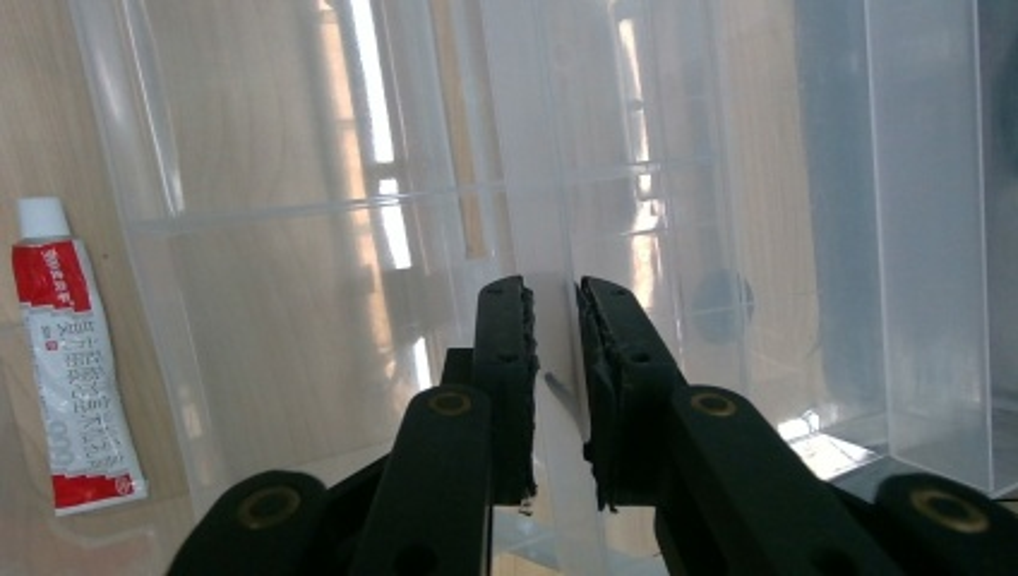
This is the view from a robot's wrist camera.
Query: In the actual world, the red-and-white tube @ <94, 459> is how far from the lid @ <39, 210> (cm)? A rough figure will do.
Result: Approximately 11 cm.
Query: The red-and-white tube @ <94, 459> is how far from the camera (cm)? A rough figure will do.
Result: I'd say 22 cm.
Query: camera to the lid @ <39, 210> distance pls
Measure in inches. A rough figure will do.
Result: Somewhere near 8 in.
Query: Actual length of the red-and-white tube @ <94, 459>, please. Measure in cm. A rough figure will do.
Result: About 13 cm, I think.
